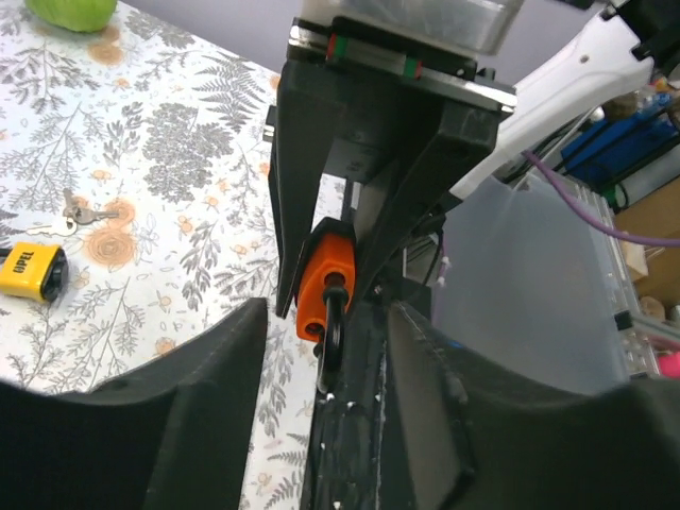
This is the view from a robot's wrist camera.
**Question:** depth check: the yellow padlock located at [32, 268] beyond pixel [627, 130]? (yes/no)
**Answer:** No.

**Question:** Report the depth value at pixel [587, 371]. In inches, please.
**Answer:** 24.1

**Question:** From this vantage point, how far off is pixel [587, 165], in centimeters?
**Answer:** 224.1

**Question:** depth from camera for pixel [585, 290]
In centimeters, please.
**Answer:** 70.5

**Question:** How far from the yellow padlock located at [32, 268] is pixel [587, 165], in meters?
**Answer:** 2.559

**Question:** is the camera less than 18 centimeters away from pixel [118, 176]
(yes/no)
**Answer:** No.

